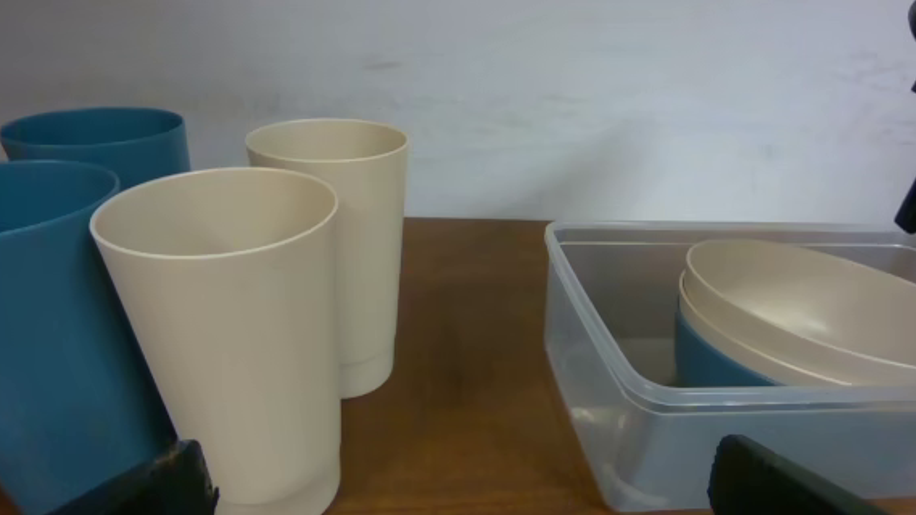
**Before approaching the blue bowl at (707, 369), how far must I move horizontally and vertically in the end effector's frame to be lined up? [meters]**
0.148 meters right, 0.116 meters down.

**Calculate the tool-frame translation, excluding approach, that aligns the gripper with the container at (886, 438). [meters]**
0.211 meters right, 0.113 meters down.

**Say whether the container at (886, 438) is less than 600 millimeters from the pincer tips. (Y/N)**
Y.

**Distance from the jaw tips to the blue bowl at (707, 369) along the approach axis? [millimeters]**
Roughly 192 millimeters.

